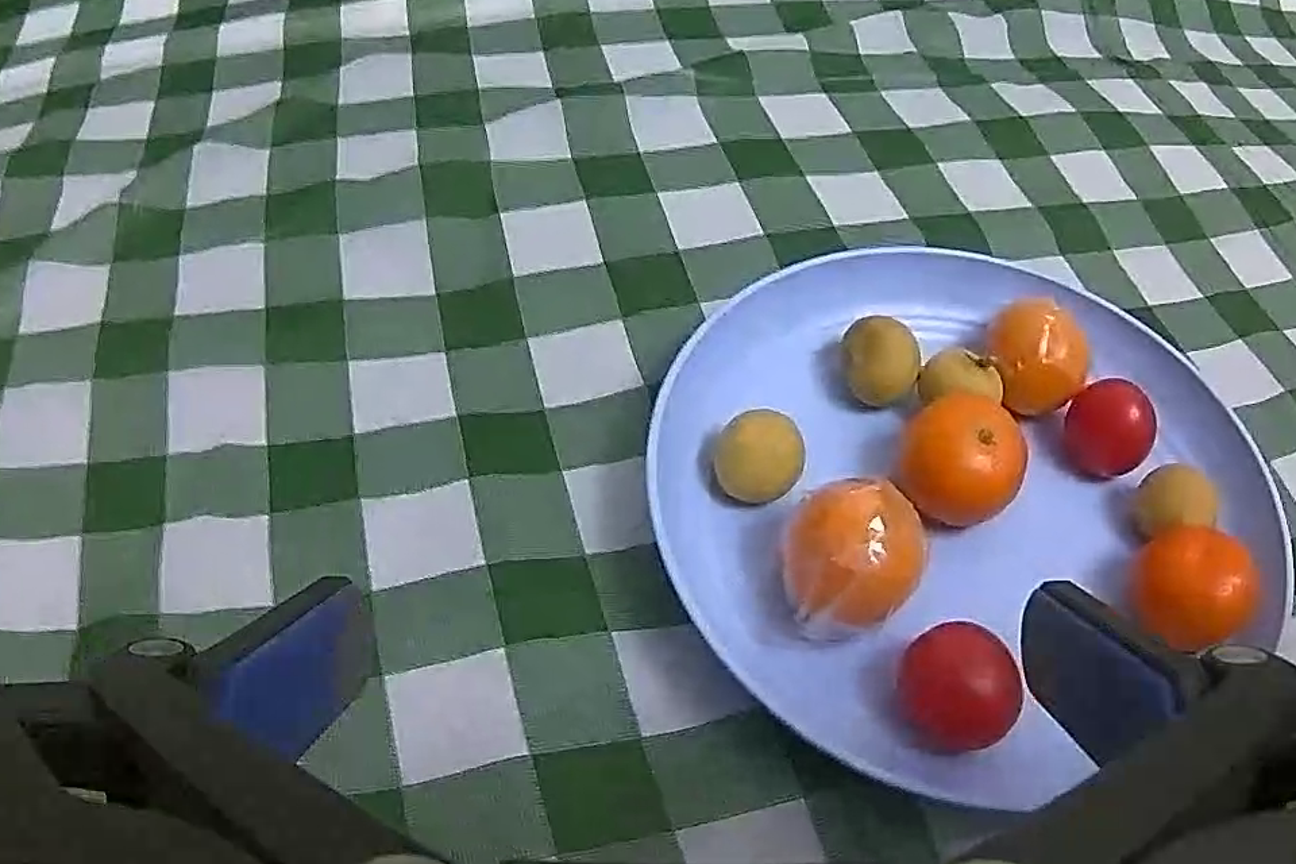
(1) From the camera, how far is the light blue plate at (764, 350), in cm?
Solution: approximately 32.3 cm
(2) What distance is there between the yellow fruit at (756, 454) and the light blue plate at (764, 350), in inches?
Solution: approximately 2.0 in
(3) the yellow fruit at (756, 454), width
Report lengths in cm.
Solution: approximately 2.6 cm
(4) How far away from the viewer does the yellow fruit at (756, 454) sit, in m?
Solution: approximately 0.283 m
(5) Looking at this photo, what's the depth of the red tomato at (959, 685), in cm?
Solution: approximately 23.4 cm
